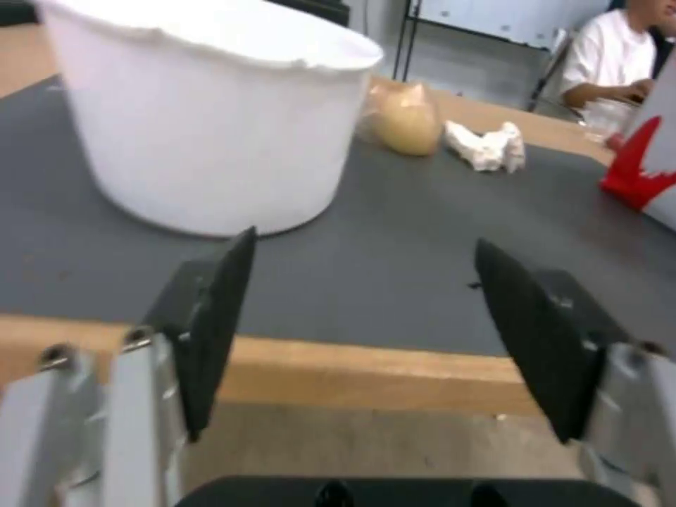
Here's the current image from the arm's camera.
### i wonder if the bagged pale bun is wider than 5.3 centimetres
yes

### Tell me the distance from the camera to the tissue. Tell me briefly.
Close to 42.4 centimetres.

